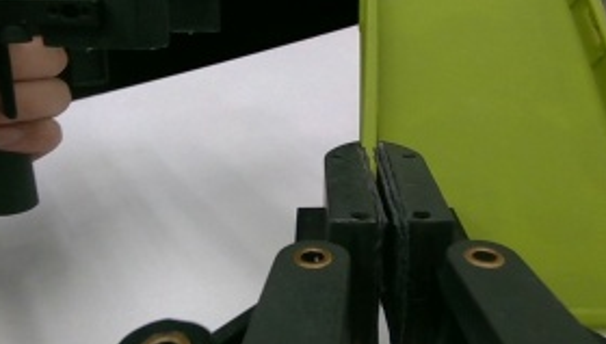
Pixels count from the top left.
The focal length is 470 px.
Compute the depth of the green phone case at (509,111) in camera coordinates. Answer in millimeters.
135
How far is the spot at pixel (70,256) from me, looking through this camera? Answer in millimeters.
270
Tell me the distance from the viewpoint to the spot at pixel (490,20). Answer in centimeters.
16.1
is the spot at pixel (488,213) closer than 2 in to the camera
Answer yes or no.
No.
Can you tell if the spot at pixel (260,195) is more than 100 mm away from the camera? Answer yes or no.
Yes.
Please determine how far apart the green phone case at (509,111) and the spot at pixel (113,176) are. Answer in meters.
0.280
